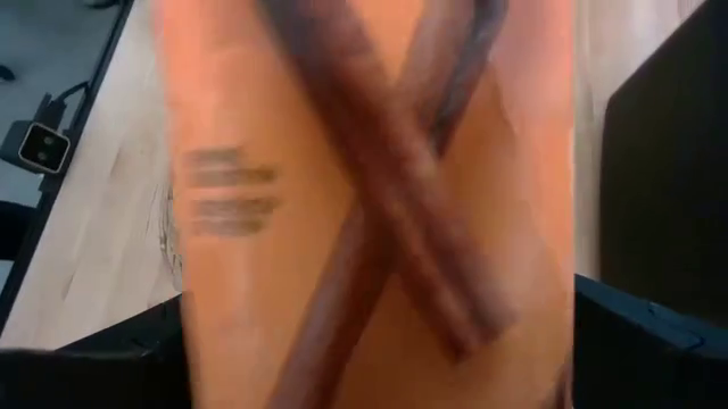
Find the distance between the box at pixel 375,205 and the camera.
The scene depth at the box at pixel 375,205 is 0.061 m.

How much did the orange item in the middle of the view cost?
The photo doesn't show its price, so I can't tell.

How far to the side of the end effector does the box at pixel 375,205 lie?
For the fingers to line up with the box at pixel 375,205, the hand should shift 0.008 m to the left.

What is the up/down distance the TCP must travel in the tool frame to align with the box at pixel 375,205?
Viewed through the wrist-mounted camera, the box at pixel 375,205 is displaced vertically from the gripper's boresight by 0.034 m up.

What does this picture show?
A blurry orange package with crossed reddish-brown sticks pictured on it is seen close up between dark gripper fingers, above a light wooden surface with a large black object on the right.

